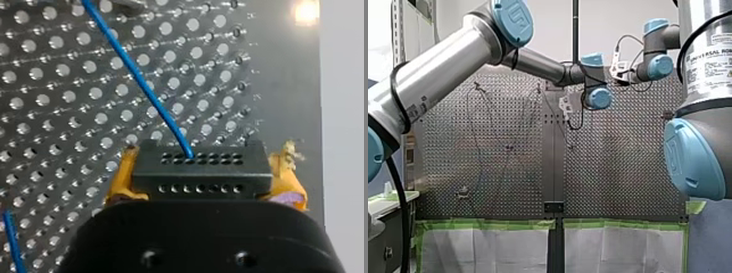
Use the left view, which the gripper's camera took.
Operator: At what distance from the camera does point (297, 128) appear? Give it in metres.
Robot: 0.297
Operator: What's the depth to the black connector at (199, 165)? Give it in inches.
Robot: 4.6
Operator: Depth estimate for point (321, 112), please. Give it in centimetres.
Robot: 29.3
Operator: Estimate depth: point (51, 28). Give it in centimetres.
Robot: 27.6
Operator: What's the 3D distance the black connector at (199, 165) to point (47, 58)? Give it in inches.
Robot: 8.1
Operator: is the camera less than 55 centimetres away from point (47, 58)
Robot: yes
